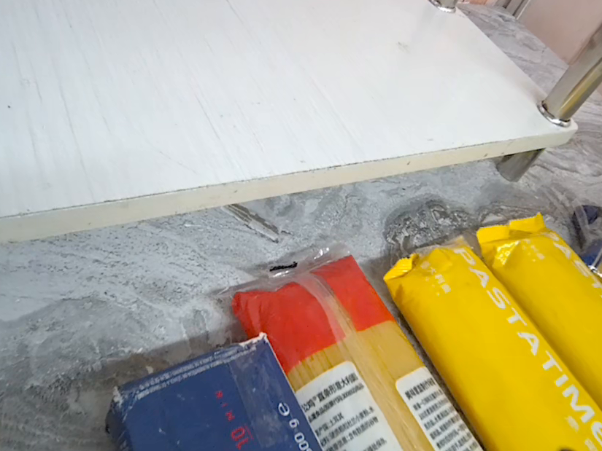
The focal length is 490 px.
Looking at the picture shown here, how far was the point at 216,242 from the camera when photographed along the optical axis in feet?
0.97

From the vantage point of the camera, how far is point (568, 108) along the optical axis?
398 millimetres

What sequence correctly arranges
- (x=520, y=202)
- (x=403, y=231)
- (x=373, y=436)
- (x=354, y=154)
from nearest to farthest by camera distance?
(x=373, y=436) → (x=354, y=154) → (x=403, y=231) → (x=520, y=202)

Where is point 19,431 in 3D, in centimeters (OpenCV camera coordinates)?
(-11.6, 7.9, 20.6)

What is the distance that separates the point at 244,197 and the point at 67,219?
0.08 metres

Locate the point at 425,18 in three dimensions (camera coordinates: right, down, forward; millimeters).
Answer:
(116, -181, 447)

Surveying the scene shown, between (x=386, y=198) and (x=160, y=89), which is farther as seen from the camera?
(x=386, y=198)

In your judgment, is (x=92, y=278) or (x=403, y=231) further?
(x=403, y=231)

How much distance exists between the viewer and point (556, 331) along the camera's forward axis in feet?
1.07

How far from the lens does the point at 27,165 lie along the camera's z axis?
20.5 centimetres

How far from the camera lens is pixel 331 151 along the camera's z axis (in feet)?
0.92

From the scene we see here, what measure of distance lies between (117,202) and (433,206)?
0.26 metres

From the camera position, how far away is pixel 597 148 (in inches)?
21.88

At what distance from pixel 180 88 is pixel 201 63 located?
0.03m

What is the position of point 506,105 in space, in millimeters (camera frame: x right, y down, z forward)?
(166, -92, 393)

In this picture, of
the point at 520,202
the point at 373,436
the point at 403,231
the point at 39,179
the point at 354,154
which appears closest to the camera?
the point at 39,179

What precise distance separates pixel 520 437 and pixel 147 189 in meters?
0.22

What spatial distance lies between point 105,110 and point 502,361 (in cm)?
24.8

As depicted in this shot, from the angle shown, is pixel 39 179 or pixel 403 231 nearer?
pixel 39 179

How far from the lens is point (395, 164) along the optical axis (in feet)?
0.99

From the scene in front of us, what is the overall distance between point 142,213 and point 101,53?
100mm

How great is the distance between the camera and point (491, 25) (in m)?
0.70

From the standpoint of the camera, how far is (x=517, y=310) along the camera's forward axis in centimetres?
31.2
